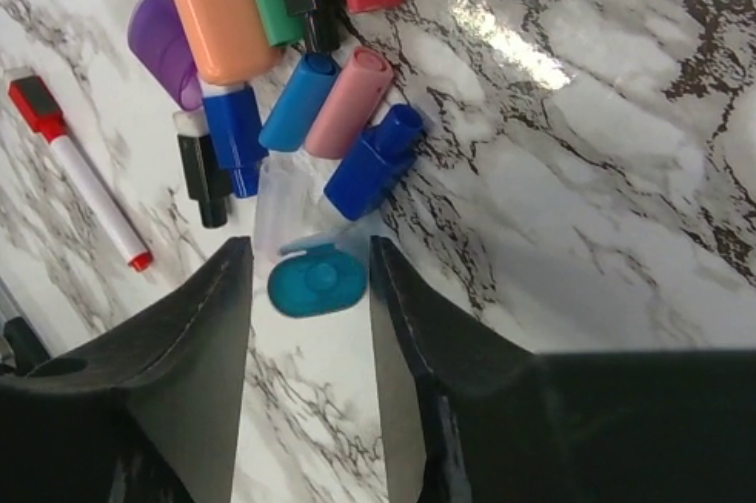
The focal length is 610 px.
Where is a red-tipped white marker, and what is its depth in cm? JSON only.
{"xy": [85, 177], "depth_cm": 26.8}
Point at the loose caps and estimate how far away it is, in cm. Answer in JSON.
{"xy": [285, 31], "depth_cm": 15.7}
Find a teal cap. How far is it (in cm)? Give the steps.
Position in the image: (316, 282)
Endpoints: (311, 247), (323, 315)
Apparent span = √((323 − 311)² + (315 − 247)²) = 69 px
Real span ≈ 1.7 cm
Distance from the camera = focal length × real span ÷ apparent span = 610 × 1.7 ÷ 69 = 15.0 cm
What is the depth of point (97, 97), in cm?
25.0
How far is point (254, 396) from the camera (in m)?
0.241
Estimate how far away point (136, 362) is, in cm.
7.6
